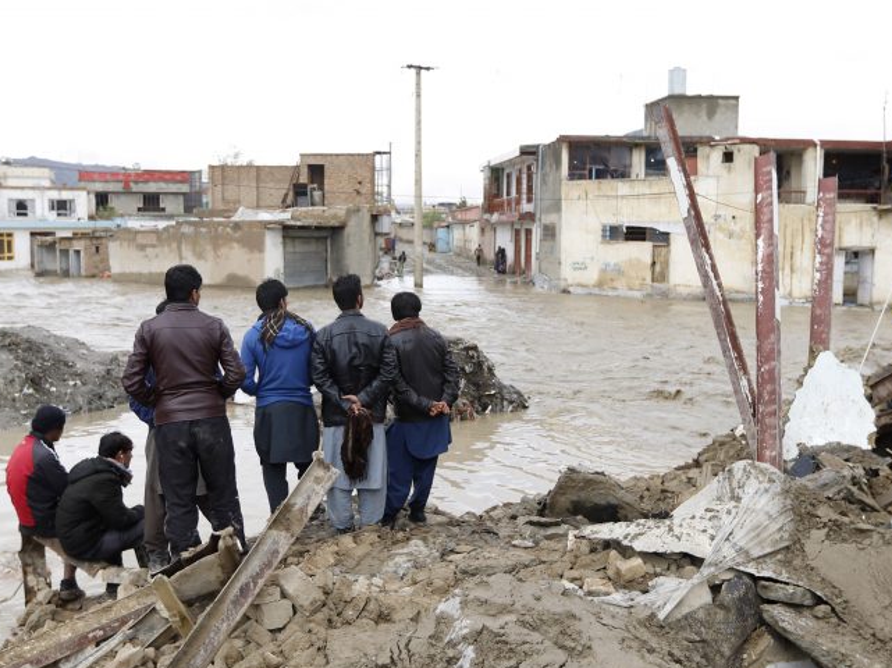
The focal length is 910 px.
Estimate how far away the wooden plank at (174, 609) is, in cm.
378.3
